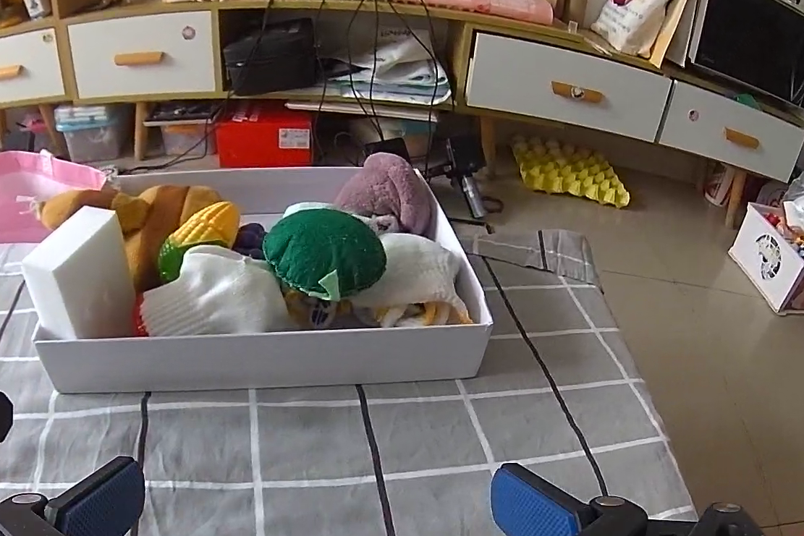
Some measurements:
- If the toy corn cob @ (197, 236) tows the purple plush @ (389, 190) behind it, which way is the pair heading in the image, right or left?
- left
- Which way should a virtual pan shift the view, left or right, so that the low cabinet @ (251, 45) drifts toward the edge?
- right
- With x increasing to the right across the image, is the x-coordinate of the purple plush @ (389, 190) less than that of the white foam block @ (80, 283)?
- no
